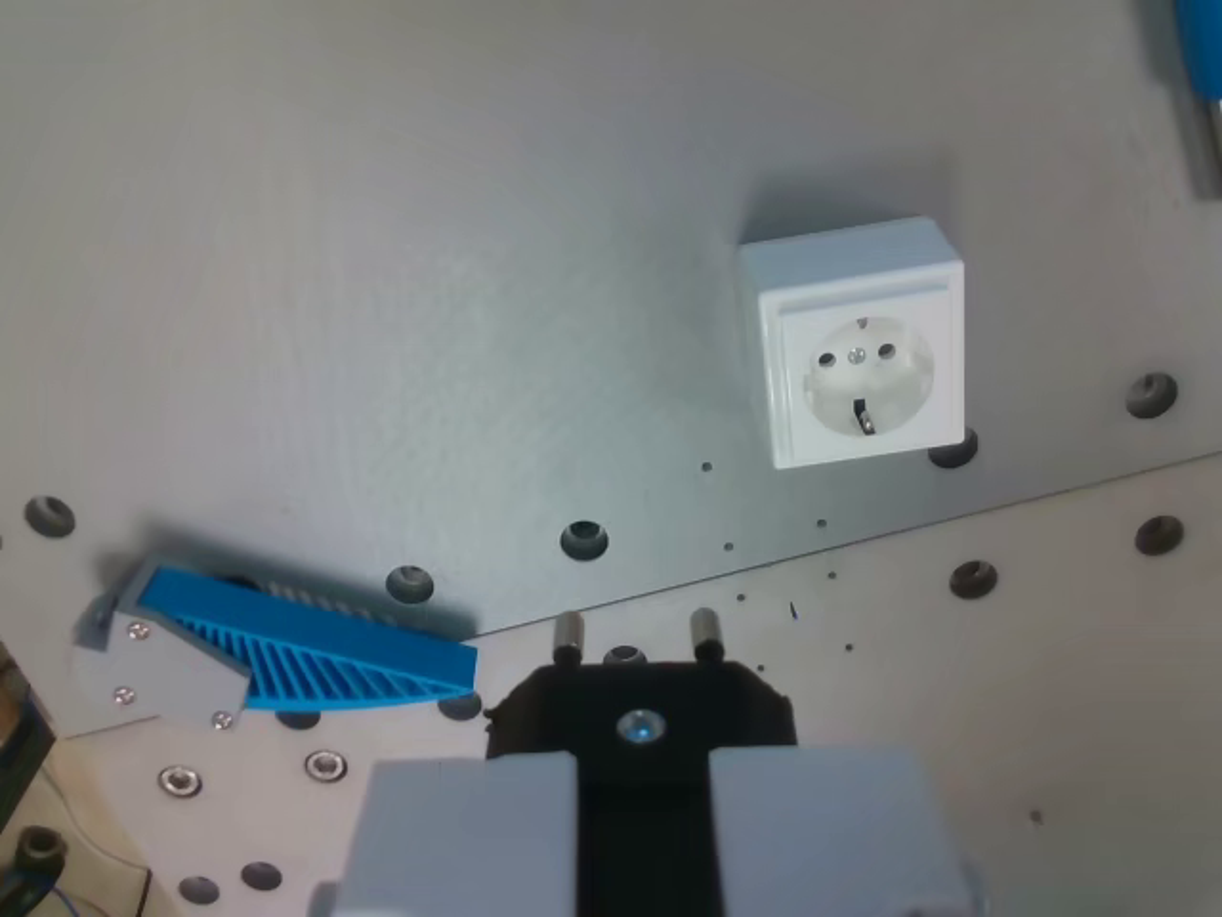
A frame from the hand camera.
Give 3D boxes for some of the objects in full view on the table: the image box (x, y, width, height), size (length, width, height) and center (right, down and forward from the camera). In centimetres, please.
white power socket: [741, 218, 223, 250], [6.4, 6.3, 4.9], [7.7, -3.9, 37.5] cm
blue ribbed plastic part: [137, 565, 340, 148], [12.0, 3.4, 3.5], [-11.3, 7.1, 43.3] cm

